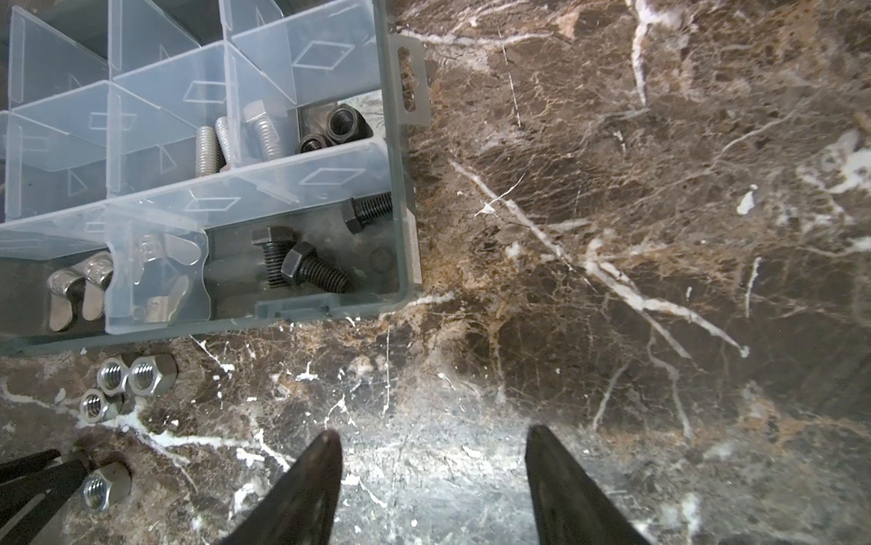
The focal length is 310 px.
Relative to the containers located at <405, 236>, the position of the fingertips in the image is lower.
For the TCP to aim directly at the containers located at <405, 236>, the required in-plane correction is 1.1 centimetres to the left and 3.9 centimetres up.
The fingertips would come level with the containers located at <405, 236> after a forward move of 6.4 centimetres.
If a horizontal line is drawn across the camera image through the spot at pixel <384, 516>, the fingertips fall above it.
